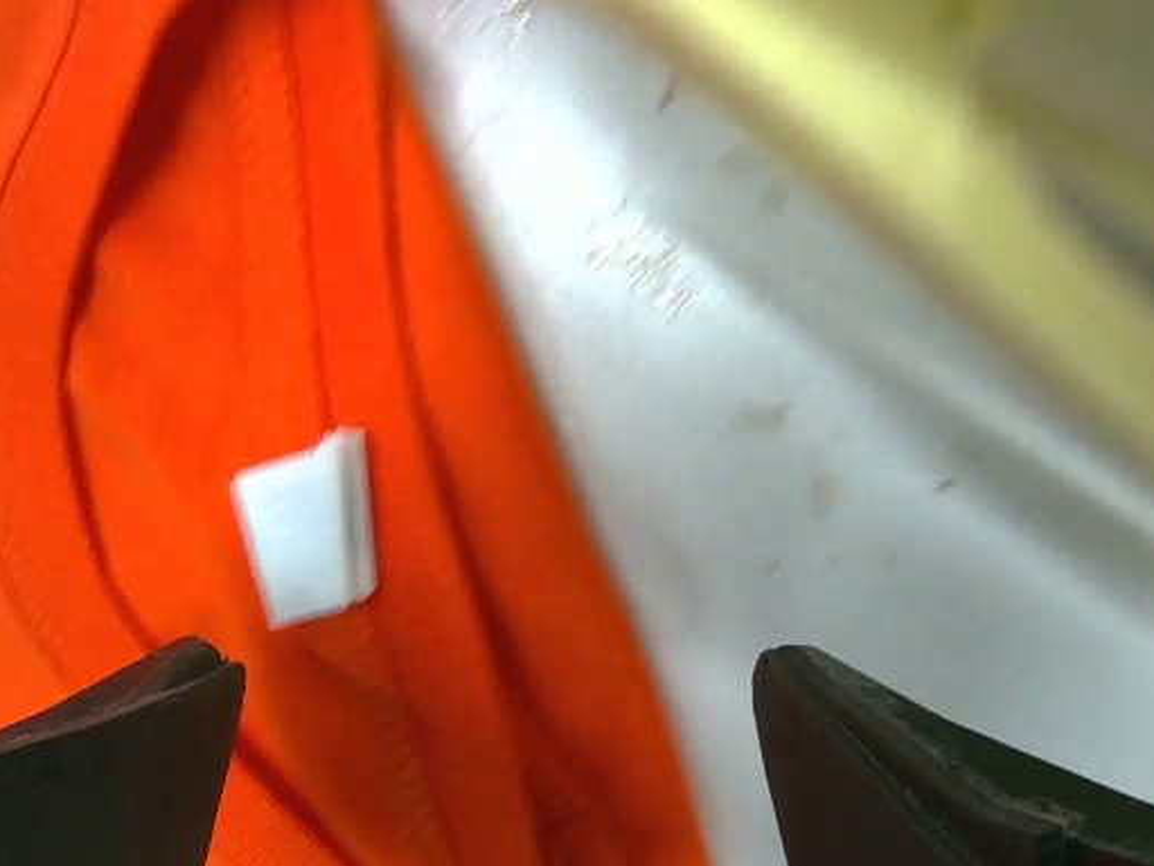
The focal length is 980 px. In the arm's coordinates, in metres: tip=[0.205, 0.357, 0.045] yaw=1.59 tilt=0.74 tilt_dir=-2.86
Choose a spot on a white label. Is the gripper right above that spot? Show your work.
White label: at (303, 526)
Going straight down, the gripper lands at: (528, 618)
Gap right in the image ~ -0.036 m
Gap up in the image ~ 0.018 m
Image right, in the arm's axes = (cos(yaw), sin(yaw)) = (cos(1.59), sin(1.59)) = (-0.019, 1.000)
Image up, in the arm's axes = (-sin(yaw), cos(yaw)) = (-1.000, -0.019)
Move = gap right * image right + gap up * image up = -0.036 * (-0.019, 1.000) + 0.018 * (-1.000, -0.019) = (-0.017, -0.036) m
Goal = tip + move = (0.205, 0.357) + (-0.017, -0.036) = (0.188, 0.321) m
Distance to move = sqrt((-0.017)**2 + (-0.036)**2) = 0.040 m
Lined up (within 0.02 m)? 0.040 >= 0.02, so no
